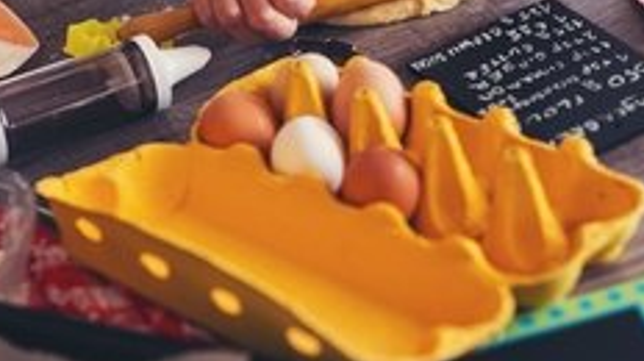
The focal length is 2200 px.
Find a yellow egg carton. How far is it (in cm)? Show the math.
Position in the image: (276, 259)
Endpoints: (37, 187), (503, 326)
Span in the image = √((503 − 37)² + (326 − 187)²) = 486 px
Real span ≈ 25.2 cm
Depth = focal length × real span / span in the image = 2200 × 25.2 / 486 = 114.1 cm
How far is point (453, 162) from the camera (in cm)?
115.0
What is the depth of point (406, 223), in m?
1.142
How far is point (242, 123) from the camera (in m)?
1.203
